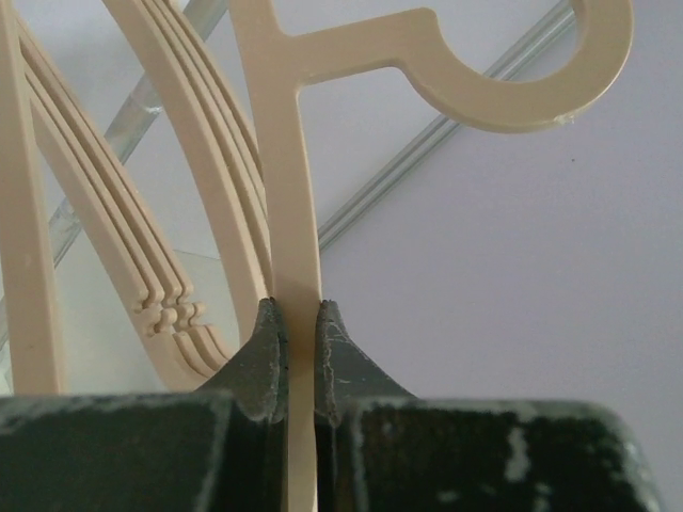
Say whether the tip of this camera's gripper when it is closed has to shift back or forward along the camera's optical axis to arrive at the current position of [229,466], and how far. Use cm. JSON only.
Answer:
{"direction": "back", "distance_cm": 11.4}

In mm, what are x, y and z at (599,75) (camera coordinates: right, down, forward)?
(79, -56, 146)

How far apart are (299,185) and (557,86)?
8.5 centimetres

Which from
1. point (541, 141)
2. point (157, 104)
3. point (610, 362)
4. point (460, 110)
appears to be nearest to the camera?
point (460, 110)

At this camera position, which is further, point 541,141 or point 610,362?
point 541,141

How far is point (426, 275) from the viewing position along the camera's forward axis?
2.543 feet

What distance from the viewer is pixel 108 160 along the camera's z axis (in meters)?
0.276

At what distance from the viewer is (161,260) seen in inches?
10.15

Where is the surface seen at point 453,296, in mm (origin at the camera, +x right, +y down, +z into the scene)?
(175, 64, 740)

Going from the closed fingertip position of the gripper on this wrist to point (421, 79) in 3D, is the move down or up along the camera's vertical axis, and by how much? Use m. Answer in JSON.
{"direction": "up", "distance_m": 0.073}

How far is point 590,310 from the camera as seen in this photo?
623mm

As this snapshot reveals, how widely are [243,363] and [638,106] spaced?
71.9 cm

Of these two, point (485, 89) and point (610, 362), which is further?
point (610, 362)

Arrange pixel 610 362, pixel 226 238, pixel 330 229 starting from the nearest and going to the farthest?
pixel 226 238
pixel 610 362
pixel 330 229

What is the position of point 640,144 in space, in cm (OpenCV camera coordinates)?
(39.1, -14.6, 62.4)

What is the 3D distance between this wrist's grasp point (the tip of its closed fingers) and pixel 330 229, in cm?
75.3

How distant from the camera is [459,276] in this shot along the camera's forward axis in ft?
2.427

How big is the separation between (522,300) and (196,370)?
21.56 inches

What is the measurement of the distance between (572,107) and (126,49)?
0.506 metres

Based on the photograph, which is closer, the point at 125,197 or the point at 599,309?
the point at 125,197

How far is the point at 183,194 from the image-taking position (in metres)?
0.700

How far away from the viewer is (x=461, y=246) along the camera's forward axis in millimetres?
748

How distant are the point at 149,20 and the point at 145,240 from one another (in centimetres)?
11.6

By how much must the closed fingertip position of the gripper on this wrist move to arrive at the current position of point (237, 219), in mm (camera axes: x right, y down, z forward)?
(-33, -34, 44)

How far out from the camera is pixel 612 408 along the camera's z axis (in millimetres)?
588

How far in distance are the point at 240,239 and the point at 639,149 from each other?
62.7 cm

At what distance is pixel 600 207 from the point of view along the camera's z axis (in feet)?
2.098
